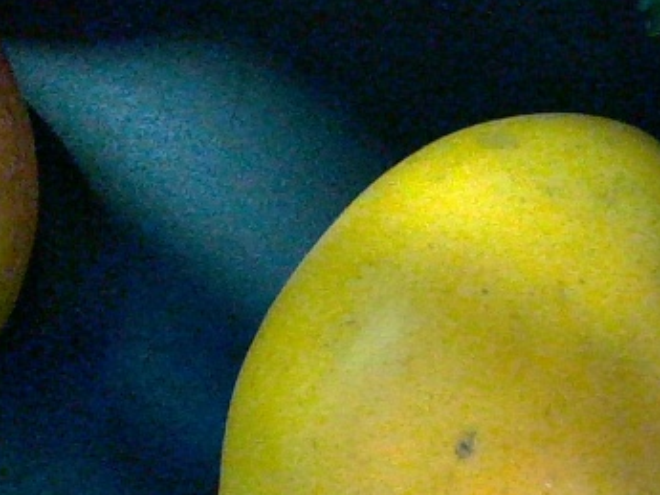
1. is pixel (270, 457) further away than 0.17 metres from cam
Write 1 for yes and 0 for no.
0
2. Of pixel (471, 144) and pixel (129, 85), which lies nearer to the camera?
pixel (471, 144)
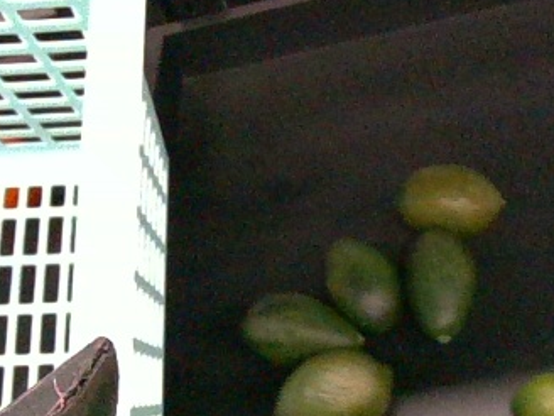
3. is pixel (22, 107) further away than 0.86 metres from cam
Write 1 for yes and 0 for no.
0
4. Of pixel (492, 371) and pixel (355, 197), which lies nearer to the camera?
pixel (492, 371)
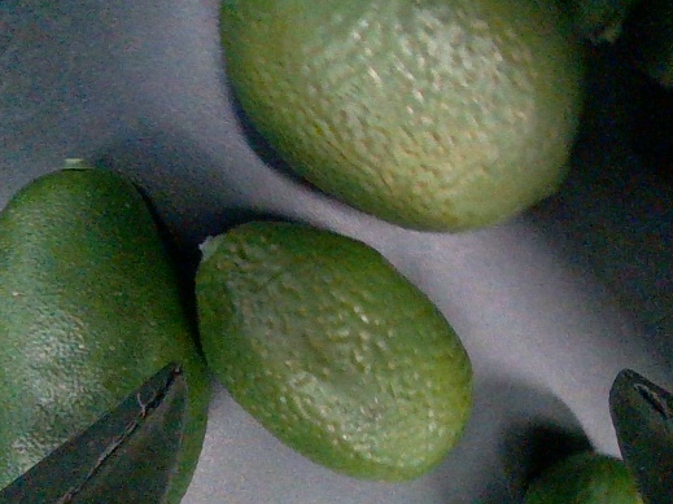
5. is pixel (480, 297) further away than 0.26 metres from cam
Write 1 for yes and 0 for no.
0
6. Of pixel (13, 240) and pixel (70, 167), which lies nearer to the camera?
pixel (13, 240)
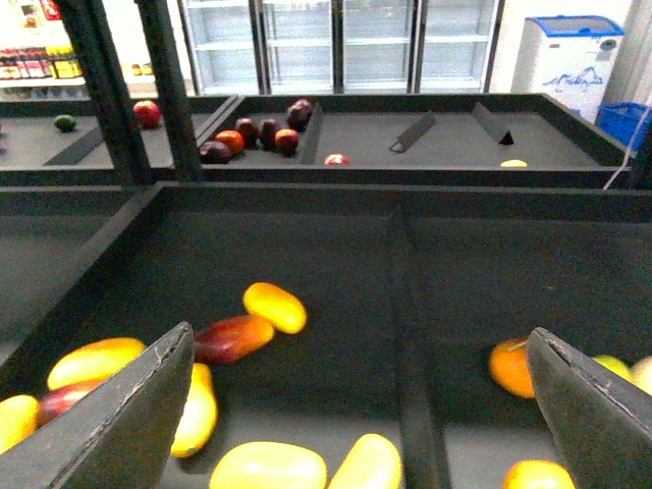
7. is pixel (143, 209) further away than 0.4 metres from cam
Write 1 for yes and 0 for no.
1
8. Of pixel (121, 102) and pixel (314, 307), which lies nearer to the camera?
pixel (314, 307)
